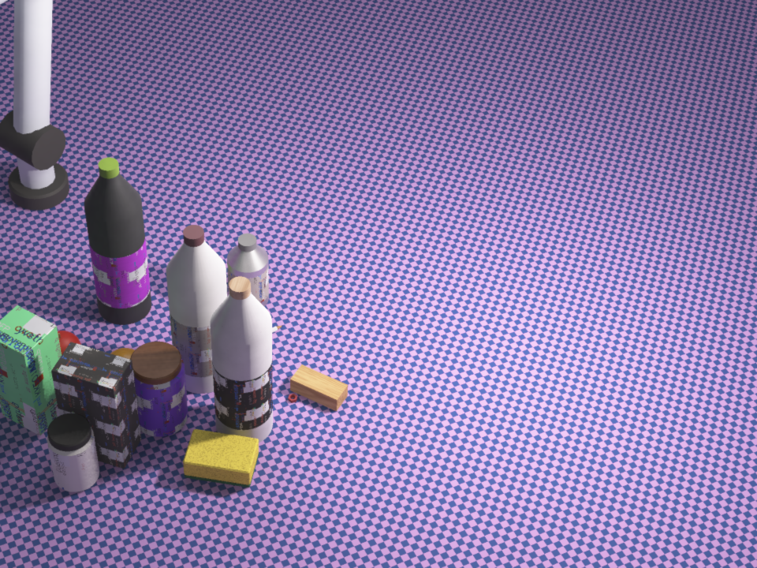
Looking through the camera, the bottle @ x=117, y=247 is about 2.20 m away.
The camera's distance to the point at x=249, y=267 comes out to 2.29 m.
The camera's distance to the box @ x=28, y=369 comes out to 2.05 m.
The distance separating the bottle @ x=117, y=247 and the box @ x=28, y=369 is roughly 0.25 m.
